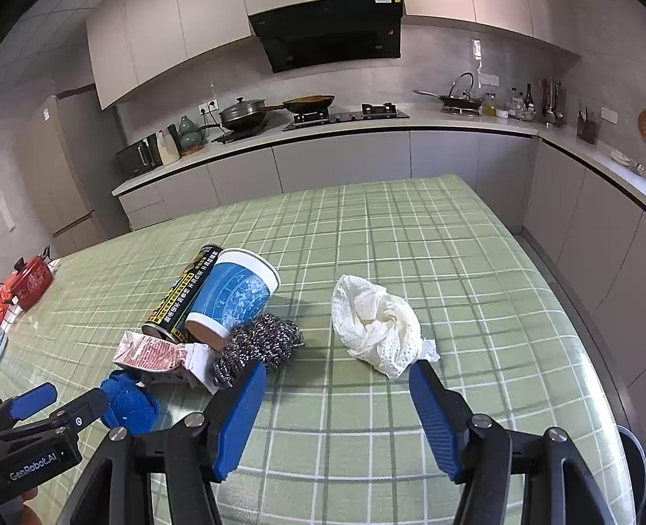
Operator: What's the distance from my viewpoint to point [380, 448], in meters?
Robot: I'd estimate 0.158 m.
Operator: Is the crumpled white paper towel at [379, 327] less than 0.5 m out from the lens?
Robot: yes
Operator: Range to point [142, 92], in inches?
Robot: Depth: 64.5 in.
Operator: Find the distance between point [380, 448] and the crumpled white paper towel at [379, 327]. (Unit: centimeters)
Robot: 9.0 cm or so.
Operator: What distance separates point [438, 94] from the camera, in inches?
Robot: 64.2 in from the camera.
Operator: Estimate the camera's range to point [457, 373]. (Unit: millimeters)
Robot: The camera is 192 mm from point [457, 373].
